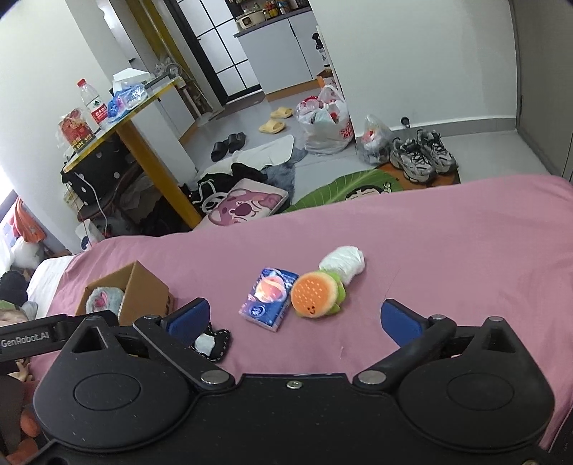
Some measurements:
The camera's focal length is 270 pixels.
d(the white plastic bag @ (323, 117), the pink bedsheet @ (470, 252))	1058 mm
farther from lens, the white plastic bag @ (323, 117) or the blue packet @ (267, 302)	the white plastic bag
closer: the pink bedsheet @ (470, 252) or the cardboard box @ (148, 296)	the pink bedsheet
